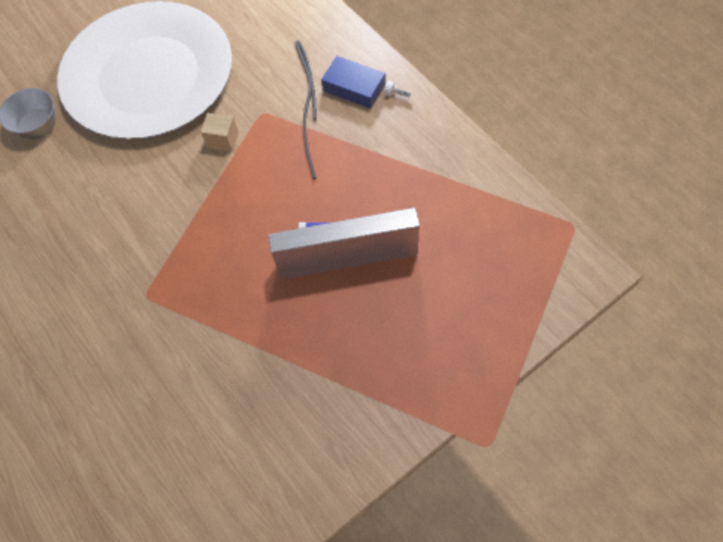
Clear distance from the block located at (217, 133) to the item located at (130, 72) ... 1.8 centimetres
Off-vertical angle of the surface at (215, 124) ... 90°
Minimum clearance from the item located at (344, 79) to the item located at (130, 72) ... 13.4 centimetres
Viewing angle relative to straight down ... 26°
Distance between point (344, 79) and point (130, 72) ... 32.2 centimetres
